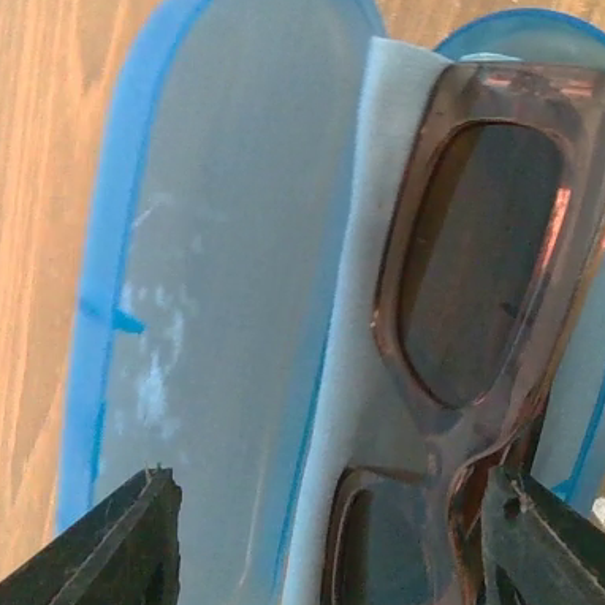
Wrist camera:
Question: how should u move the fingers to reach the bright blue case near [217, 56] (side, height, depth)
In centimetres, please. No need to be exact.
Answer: left by 2 cm / up by 6 cm / forward by 4 cm

